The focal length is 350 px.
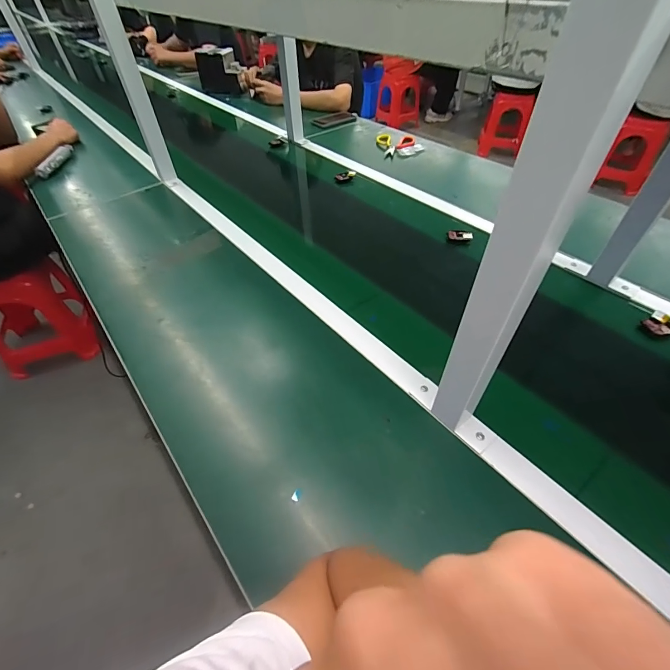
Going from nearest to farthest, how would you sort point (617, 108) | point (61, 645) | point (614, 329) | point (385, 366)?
point (617, 108)
point (385, 366)
point (614, 329)
point (61, 645)

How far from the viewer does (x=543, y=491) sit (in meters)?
0.41

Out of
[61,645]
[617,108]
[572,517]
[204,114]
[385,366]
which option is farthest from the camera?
[204,114]

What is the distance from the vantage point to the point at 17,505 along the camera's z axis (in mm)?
1073

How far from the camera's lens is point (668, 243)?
761 millimetres

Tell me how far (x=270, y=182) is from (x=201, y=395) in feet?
3.72

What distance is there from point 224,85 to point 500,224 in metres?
1.66

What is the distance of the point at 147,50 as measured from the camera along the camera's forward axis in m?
1.97

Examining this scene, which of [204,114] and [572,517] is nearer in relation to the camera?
[572,517]

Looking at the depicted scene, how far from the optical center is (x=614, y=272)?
622 mm

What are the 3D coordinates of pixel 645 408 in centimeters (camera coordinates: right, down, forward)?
(68.9, 16.4, 78.0)

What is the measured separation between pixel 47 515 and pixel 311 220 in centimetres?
130.4

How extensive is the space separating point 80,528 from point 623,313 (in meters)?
1.56

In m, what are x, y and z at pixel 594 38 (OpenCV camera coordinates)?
(0.133, -0.151, 0.182)

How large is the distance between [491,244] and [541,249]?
39 mm

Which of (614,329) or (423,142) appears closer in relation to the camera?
(614,329)

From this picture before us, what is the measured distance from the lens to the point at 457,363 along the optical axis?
385mm

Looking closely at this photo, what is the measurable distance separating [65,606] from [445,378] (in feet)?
4.48

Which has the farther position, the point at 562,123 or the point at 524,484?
the point at 524,484

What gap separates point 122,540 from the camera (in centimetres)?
115.3

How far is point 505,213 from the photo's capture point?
264 millimetres

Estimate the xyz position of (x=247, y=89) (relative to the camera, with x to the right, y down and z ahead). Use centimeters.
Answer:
(-37.0, -104.0, 150.7)

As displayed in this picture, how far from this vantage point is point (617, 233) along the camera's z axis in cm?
60.1
